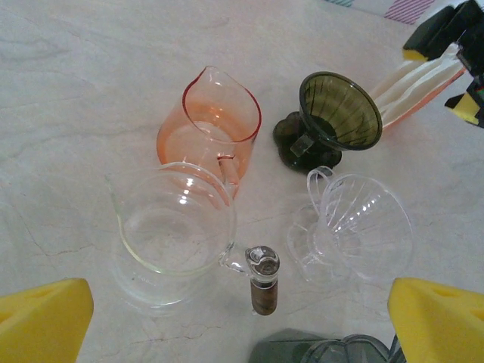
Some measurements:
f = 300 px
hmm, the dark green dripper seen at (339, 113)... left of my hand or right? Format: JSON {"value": "right"}
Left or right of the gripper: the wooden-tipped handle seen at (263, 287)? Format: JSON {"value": "right"}
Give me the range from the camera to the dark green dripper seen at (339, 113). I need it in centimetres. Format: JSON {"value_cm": 37.2}
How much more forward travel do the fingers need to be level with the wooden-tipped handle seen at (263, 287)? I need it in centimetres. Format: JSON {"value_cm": 8.8}
